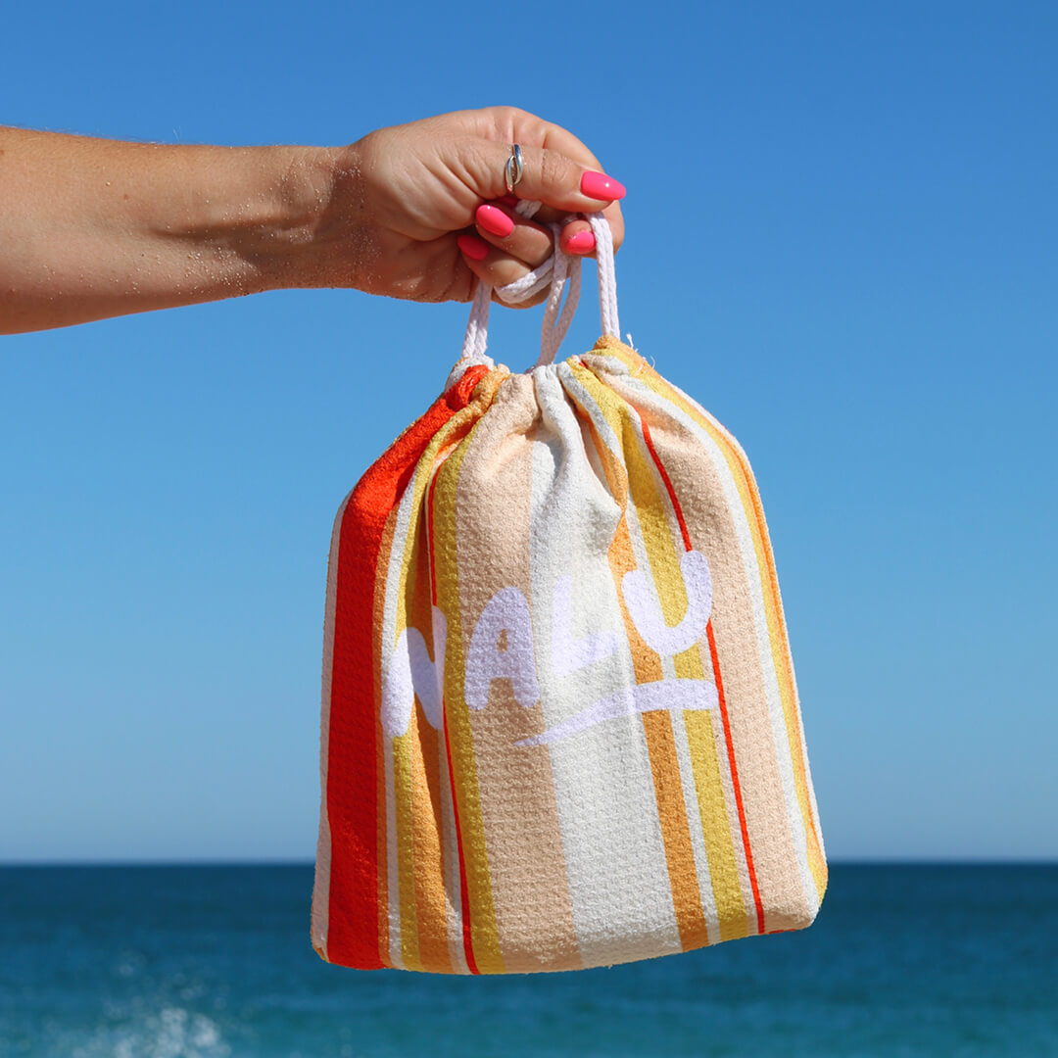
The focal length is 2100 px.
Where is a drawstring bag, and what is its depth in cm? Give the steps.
Location: (559, 674)
Endpoints: (554, 965), (592, 219)
Size in the image = √((592 - 554)² + (965 - 219)²) = 747 px
Physical size ≈ 37.0 cm
Depth = focal length × physical size / size in the image = 2100 × 37.0 / 747 = 104.0 cm
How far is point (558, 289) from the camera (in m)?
1.15
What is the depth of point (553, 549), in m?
1.03
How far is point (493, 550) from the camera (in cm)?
103.4
